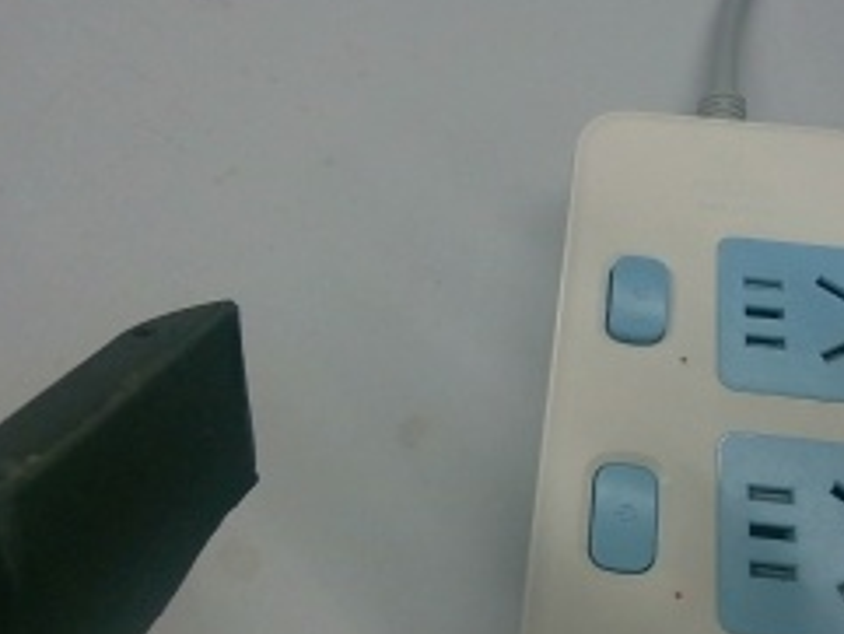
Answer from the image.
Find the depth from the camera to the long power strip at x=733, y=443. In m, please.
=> 0.136
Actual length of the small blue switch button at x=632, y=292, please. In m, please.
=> 0.018
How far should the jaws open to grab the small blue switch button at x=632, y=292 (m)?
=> 0.012
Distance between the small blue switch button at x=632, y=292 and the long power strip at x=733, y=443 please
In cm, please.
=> 3.4
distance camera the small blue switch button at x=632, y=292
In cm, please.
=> 15.0
